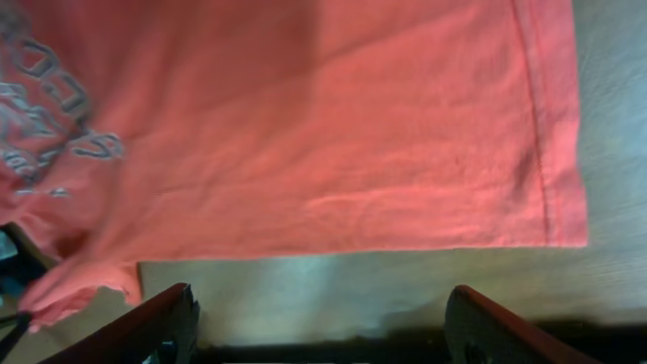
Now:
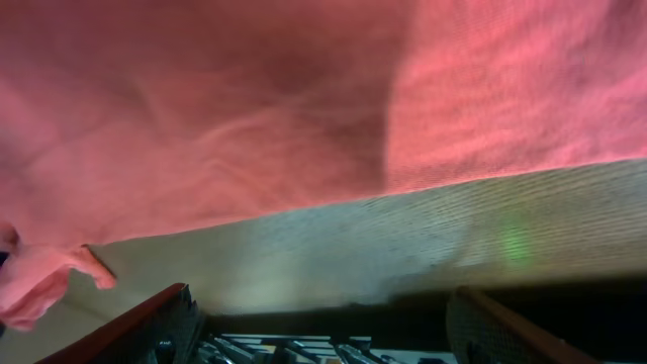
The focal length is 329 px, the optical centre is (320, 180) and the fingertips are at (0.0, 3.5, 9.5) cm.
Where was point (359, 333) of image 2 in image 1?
[362, 358]
